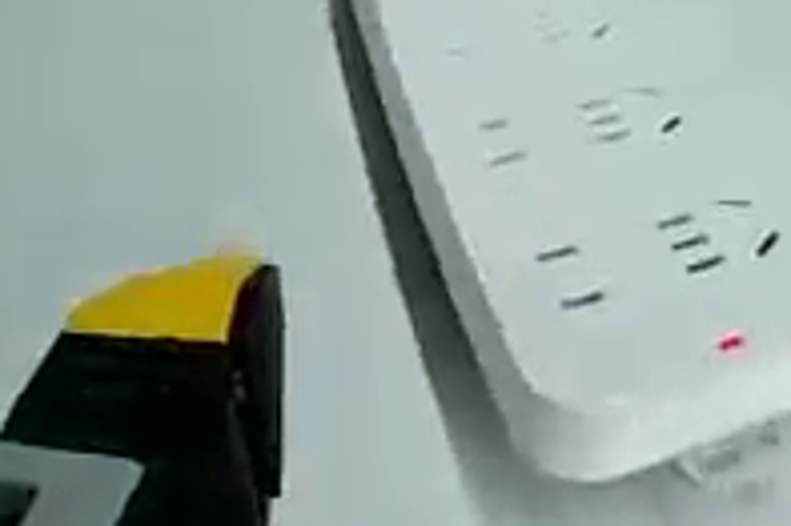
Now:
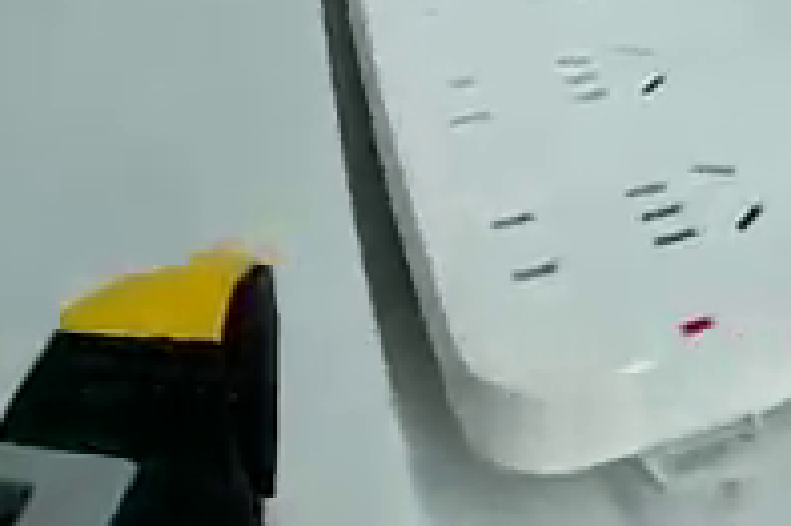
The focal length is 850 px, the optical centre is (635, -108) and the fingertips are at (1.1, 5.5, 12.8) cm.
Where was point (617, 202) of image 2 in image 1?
[650, 234]
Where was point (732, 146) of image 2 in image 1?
[749, 181]
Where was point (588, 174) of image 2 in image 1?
[621, 208]
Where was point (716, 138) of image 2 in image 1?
[735, 174]
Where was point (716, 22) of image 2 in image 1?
[709, 56]
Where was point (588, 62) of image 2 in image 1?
[608, 103]
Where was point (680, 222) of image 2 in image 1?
[708, 251]
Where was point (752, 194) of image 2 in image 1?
[769, 224]
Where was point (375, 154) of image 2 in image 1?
[404, 180]
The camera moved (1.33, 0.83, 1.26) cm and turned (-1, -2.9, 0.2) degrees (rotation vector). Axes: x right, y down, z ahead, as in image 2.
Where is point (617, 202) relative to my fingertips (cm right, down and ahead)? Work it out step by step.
Match in image 1: (650, 234)
Lens distortion: large, but it mostly cancels out here
With the camera's turn undone = (650, 234) rotated by (1, 2.9, -0.2) degrees = (694, 217)
Parallax in x = 694 - 617 = 77 px
Pixels from centre = 694 - 635 = 59 px
Depth = (focal length * move right - pixels from centre * move ahead) / parallax = (850 * 1.33 - 59 * 1.26) / 77 = (1130.5 - 74.34) / 77 = 1056.16 / 77 = 13.7 cm
Right of the camera ~ -0.3 cm
Down from the camera ~ 5.3 cm
Offset = (right, down, depth) - fingertips = (-0.3, 5.3, 13.7) - (1.1, 5.5, 12.8) = (-1.4, -0.2, 0.9) cm
If I closed now, would that point be between the fingertips? maybe
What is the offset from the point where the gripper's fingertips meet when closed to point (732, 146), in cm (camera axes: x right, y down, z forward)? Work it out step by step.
Match in image 1: (749, 181)
Lens distortion: small
With the camera's turn undone = (749, 181) rotated by (1, 2.9, -0.2) degrees = (793, 166)
Parallax in x = 793 - 732 = 61 px
Pixels from centre = 793 - 635 = 158 px
Depth = (focal length * move right - pixels from centre * move ahead) / parallax = (850 * 1.33 - 158 * 1.26) / 61 = (1130.5 - 199.08) / 61 = 931.42 / 61 = 15.3 cm
Right of the camera = (x - centre x) * depth / focal length = (732 - 635) * 15.3 / 850 = 1.7 cm
Down from the camera = (y - centre y) * depth / focal length = (146 - (-108)) * 15.3 / 850 = 4.6 cm
Offset = (right, down, depth) - fingertips = (1.7, 4.6, 15.3) - (1.1, 5.5, 12.8) = (0.6, -0.9, 2.5) cm
If I closed now, would that point be between the fingertips? no
